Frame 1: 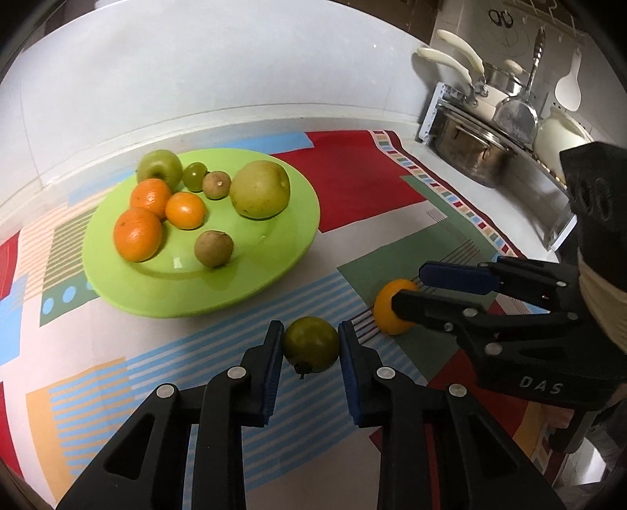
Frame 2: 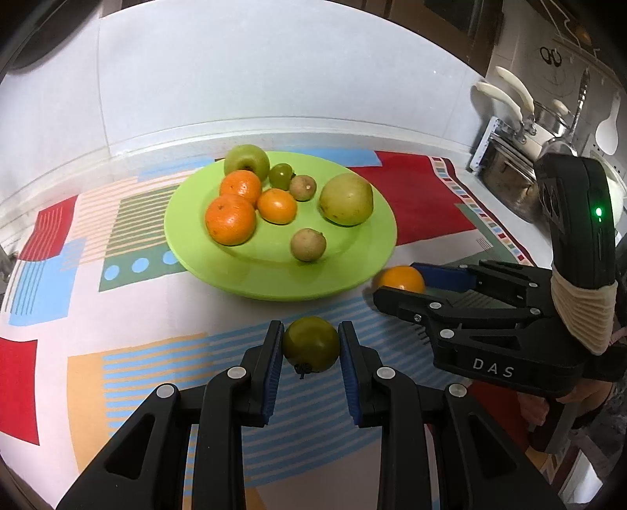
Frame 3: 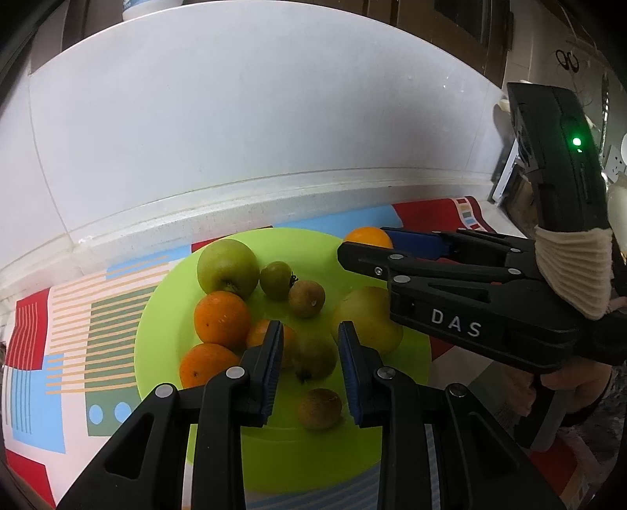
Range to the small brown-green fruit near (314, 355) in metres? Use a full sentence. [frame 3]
The range from the camera to the small brown-green fruit near (314, 355) is 0.142 m.
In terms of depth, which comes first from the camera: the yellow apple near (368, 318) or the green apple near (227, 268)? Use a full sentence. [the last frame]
Looking at the yellow apple near (368, 318) and the green apple near (227, 268), the camera sits closer to the yellow apple.
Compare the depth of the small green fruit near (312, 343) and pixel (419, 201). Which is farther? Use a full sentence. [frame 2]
Of the small green fruit near (312, 343) and pixel (419, 201), the camera is farther from pixel (419, 201).
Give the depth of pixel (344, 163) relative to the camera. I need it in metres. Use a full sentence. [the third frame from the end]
The estimated depth of pixel (344, 163) from the camera is 0.301 m.
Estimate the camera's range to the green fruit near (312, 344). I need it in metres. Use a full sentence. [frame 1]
The green fruit near (312, 344) appears at a camera distance of 0.103 m.
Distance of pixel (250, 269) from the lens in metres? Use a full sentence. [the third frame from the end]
Along the camera's viewing axis, pixel (250, 269) is 0.155 m out.
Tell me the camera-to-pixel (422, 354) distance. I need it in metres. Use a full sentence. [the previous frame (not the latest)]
Along the camera's viewing axis, pixel (422, 354) is 0.155 m out.
